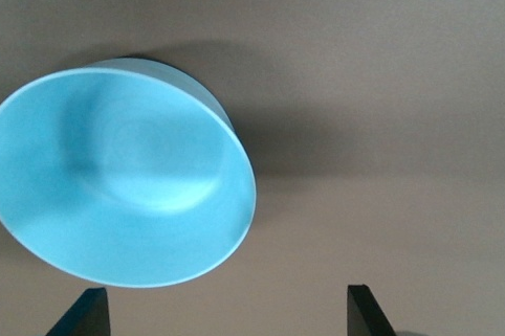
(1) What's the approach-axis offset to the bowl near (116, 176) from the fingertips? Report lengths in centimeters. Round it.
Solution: about 7 cm
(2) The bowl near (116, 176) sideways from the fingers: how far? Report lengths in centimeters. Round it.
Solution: left 7 cm
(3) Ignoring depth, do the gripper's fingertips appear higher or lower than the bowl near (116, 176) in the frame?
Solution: lower
